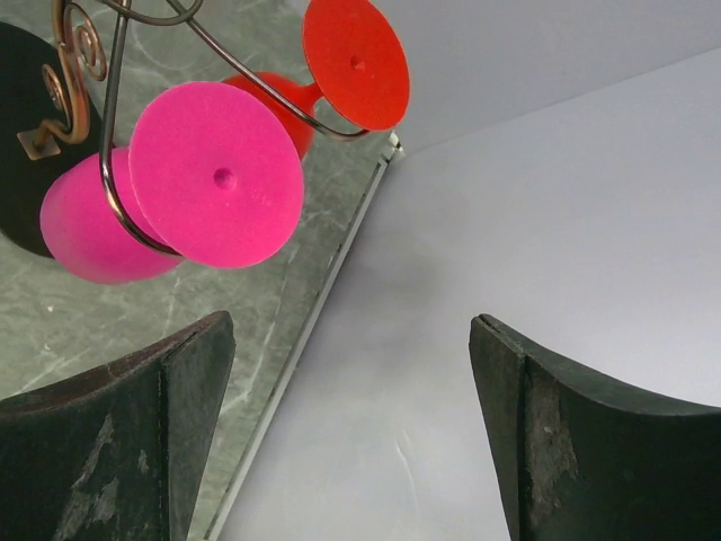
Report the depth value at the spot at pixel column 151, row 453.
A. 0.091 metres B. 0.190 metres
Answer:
A. 0.091 metres
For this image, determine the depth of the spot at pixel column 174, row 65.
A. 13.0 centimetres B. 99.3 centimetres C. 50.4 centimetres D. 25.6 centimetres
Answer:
C. 50.4 centimetres
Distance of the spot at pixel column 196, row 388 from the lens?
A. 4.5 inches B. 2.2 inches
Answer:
A. 4.5 inches
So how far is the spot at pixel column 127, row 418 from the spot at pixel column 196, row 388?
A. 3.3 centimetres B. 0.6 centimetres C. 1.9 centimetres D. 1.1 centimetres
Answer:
A. 3.3 centimetres
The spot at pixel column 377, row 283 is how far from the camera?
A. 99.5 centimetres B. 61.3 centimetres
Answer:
B. 61.3 centimetres
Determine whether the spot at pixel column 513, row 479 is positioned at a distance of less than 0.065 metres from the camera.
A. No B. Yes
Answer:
A. No
